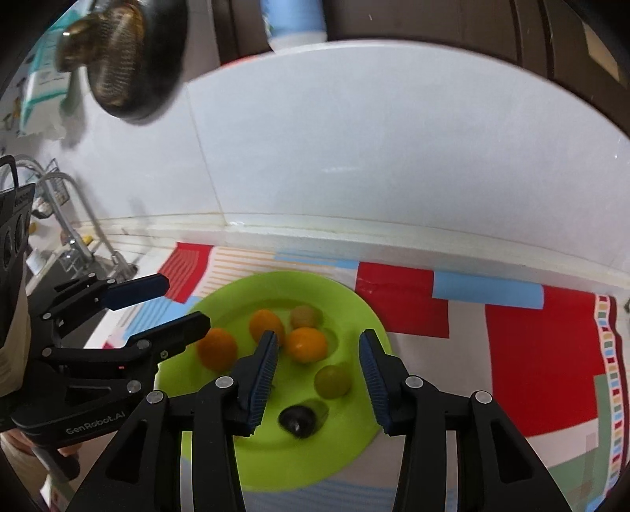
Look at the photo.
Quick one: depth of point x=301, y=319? 8.5 inches
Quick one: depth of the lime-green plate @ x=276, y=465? 5.2 inches
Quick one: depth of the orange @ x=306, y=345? 7.5 inches
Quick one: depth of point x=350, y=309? 8.9 inches
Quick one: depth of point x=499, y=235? 8.3 inches
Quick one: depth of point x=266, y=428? 6.4 inches
